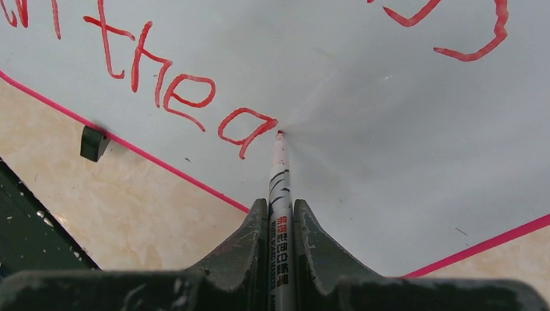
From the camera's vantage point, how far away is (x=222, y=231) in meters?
0.299

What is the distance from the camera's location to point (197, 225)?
0.979 ft

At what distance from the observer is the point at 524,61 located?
11.4cm

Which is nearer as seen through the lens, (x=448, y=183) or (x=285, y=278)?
(x=285, y=278)

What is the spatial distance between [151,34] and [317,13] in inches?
3.54

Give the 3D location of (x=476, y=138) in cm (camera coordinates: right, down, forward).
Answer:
(8.9, -0.8, 14.3)

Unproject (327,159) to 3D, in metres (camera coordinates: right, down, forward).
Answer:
(0.030, 0.002, 0.191)

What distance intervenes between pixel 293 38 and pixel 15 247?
1.014 feet

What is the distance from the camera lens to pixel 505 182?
15.4 centimetres

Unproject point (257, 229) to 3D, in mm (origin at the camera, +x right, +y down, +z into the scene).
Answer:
(-5, 23, 103)

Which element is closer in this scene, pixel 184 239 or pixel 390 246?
pixel 390 246

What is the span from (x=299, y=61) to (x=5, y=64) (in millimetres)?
220

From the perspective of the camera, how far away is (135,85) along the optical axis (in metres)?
0.207

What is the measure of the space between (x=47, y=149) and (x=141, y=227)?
0.101 m

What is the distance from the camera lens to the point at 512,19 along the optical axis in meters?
0.106

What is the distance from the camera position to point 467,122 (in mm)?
139

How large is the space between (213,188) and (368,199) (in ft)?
0.389

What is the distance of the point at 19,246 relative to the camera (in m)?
0.300

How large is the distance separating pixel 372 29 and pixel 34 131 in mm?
289

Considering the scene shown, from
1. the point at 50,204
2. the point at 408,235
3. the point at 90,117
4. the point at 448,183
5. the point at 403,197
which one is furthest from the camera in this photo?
the point at 50,204

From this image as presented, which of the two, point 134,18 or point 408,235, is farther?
point 408,235

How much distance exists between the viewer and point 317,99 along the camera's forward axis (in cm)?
16.3

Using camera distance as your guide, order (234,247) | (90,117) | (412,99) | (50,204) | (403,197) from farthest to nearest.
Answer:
(50,204) → (90,117) → (403,197) → (412,99) → (234,247)
